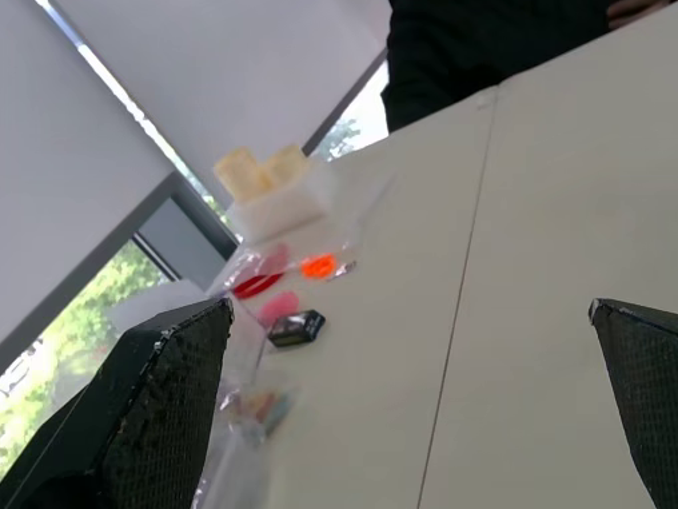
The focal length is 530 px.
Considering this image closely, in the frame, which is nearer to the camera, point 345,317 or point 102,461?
point 102,461

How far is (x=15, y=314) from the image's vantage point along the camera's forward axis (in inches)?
28.60

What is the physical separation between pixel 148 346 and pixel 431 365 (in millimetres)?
283

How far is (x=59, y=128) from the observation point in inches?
34.41

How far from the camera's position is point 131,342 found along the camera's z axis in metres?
0.074

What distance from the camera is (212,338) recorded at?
9.3 cm

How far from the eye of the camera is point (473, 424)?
0.282 meters

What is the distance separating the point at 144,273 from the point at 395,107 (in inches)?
23.08

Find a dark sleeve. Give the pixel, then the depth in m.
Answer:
[510,6], 0.900 m

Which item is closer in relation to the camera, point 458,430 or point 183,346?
point 183,346

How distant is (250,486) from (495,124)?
0.451 metres

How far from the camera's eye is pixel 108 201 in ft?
2.962

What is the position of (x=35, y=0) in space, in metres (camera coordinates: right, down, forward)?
(-0.497, -0.417, 0.900)

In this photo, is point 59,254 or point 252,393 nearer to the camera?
point 252,393

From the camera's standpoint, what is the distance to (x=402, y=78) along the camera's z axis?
3.291ft

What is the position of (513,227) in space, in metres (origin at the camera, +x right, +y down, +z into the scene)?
(0.136, -0.021, 0.407)

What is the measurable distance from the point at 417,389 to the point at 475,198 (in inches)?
8.48

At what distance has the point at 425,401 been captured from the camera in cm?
31.4
